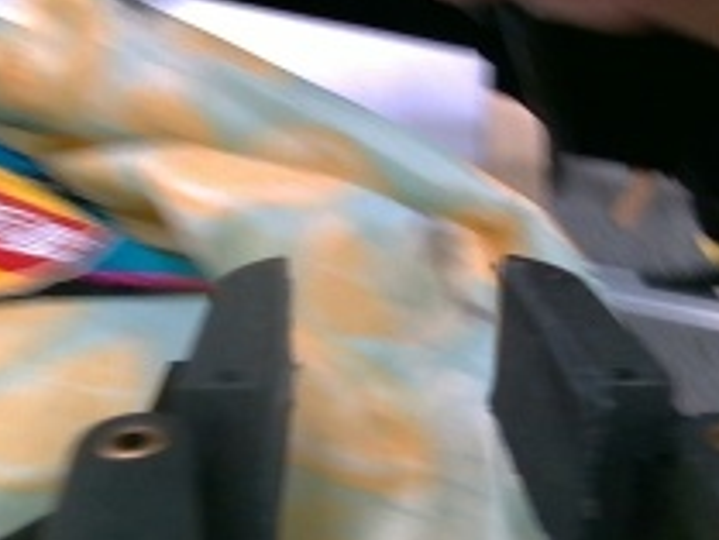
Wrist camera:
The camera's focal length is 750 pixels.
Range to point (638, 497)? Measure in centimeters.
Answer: Approx. 8.1 centimeters
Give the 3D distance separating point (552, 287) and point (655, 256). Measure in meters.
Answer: Approx. 1.373 meters
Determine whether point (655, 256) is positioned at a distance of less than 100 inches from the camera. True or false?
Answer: True
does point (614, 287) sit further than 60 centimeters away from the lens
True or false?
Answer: True
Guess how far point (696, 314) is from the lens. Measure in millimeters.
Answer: Approx. 1285 millimeters
